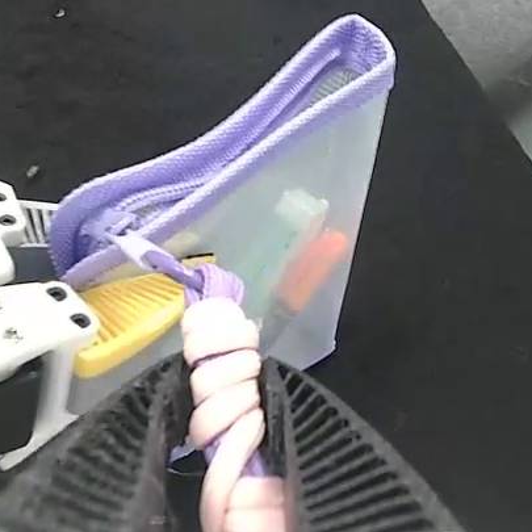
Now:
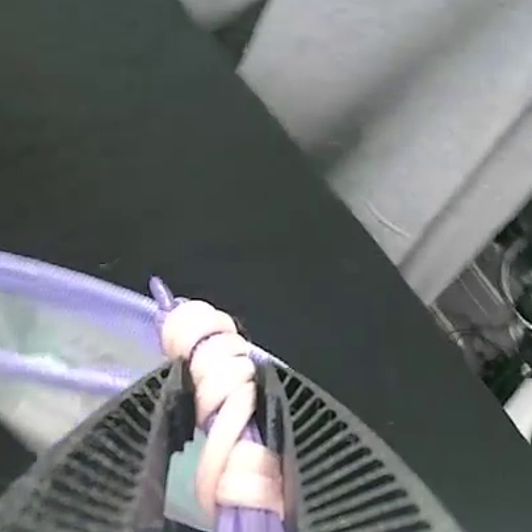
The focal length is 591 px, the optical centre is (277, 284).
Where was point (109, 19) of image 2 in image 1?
out of view
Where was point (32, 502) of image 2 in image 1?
on the gripper
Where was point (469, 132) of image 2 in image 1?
out of view
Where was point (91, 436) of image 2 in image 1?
on the gripper
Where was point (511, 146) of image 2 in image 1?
out of view
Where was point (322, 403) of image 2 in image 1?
on the gripper
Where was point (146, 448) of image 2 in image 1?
on the gripper
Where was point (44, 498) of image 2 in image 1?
on the gripper
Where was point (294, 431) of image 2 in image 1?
on the gripper
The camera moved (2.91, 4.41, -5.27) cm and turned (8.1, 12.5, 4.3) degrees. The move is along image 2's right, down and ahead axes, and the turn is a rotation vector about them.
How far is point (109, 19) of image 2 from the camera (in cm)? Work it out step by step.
Match in image 1: out of view, so can't triangulate
Estimated depth ≈ 47.3 cm
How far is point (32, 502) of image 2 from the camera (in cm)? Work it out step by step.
Match in image 1: it moves with the camera, so can't triangulate
Estimated depth ≈ 8.8 cm
